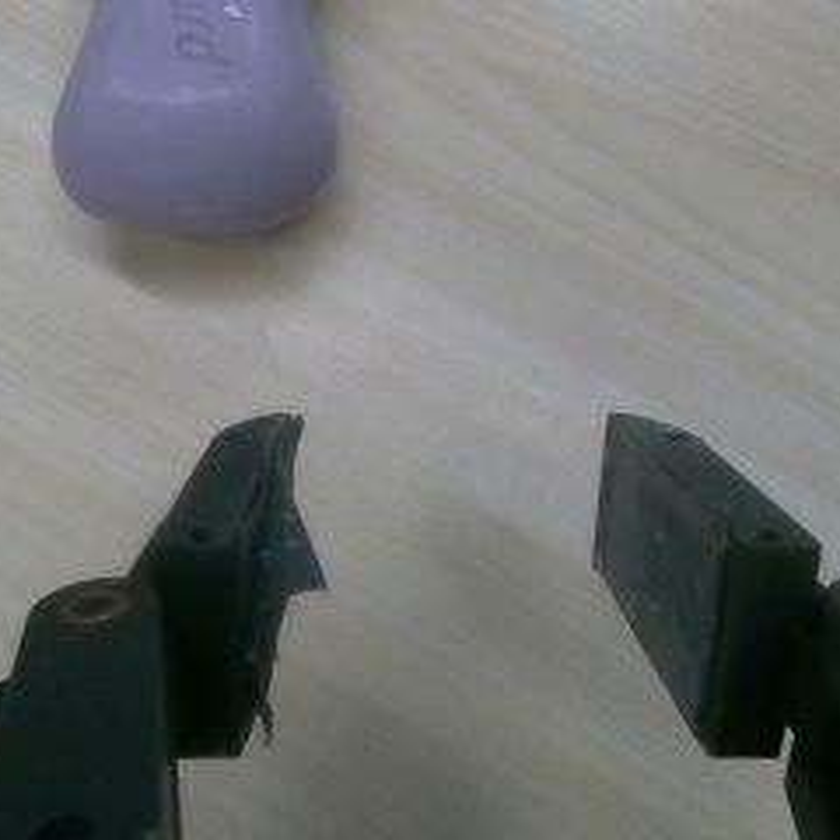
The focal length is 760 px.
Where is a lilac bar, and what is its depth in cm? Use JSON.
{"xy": [201, 117], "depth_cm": 12.8}
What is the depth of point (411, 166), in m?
0.163
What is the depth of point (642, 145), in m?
0.164
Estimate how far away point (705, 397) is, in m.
0.152
